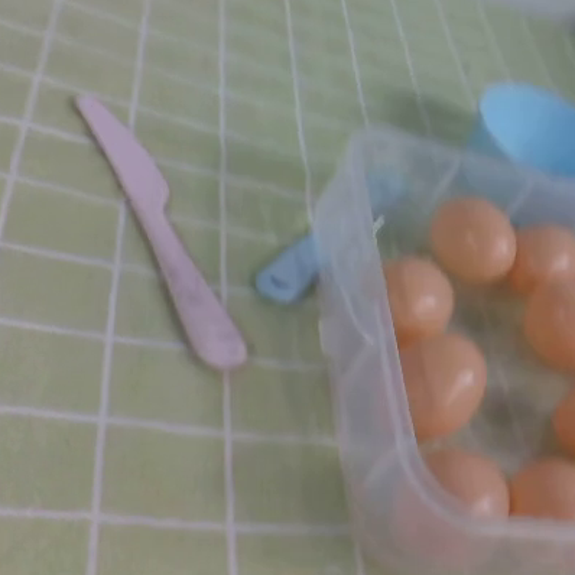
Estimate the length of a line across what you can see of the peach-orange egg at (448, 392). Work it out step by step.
Actual size ≈ 3.8 cm
Edges: (434, 336), (457, 427)
Size in pixels = √((457 − 434)² + (427 − 336)²) = 94 px
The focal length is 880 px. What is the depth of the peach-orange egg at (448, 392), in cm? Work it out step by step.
Distance = focal length × actual size ÷ size in pixels = 880 × 3.8 ÷ 94 = 35.6 cm
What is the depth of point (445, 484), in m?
0.317
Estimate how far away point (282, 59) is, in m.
0.521
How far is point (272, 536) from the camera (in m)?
0.306
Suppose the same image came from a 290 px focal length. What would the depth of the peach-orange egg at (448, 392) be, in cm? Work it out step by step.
Distance = focal length × actual size ÷ size in pixels = 290 × 3.8 ÷ 94 = 11.7 cm
